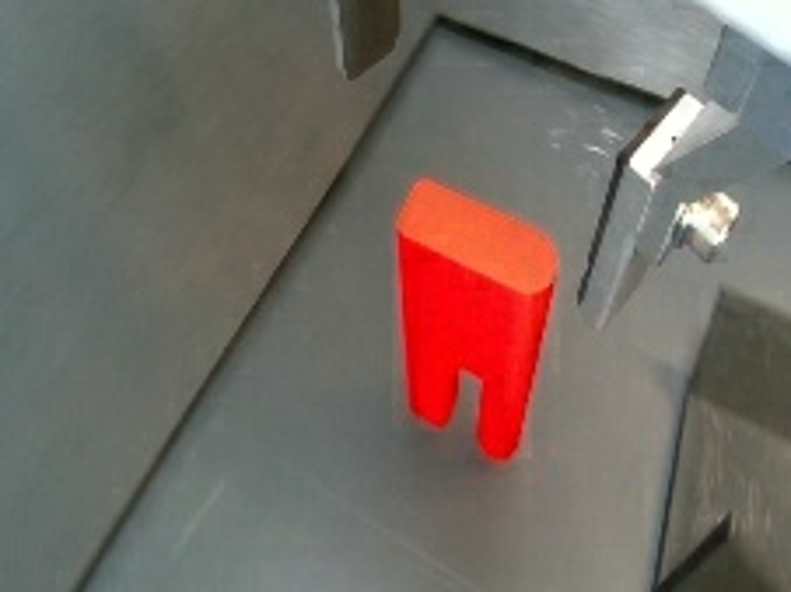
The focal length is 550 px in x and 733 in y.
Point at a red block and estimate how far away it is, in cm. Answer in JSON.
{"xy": [477, 281], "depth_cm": 17.5}
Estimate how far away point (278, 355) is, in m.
0.27
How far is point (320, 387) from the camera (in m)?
0.27
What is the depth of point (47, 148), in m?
0.22
